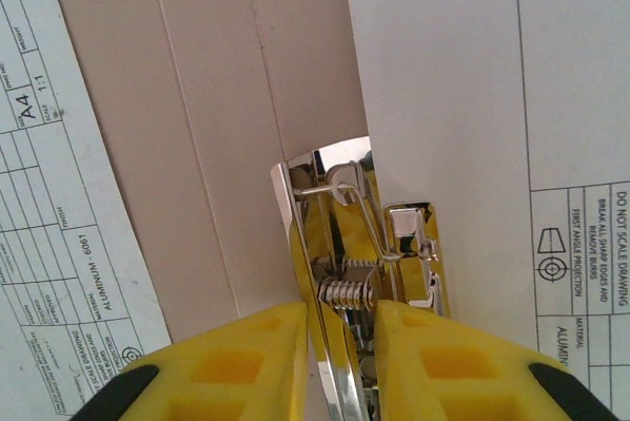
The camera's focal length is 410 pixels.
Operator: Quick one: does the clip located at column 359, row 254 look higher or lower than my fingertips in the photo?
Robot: higher
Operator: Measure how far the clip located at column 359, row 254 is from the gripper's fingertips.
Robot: 0.016 metres
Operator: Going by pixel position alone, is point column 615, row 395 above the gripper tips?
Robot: no
